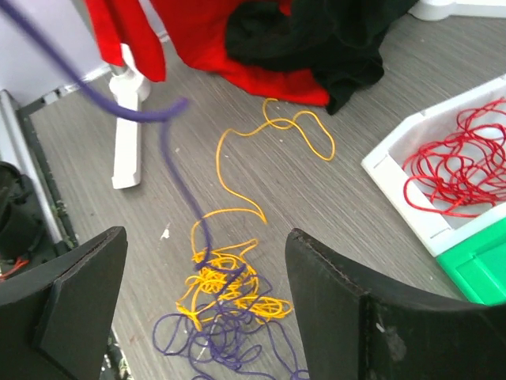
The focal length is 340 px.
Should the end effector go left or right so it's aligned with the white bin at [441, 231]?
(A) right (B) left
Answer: A
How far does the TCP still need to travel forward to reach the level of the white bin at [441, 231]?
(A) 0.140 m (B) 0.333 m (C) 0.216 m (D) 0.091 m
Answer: D
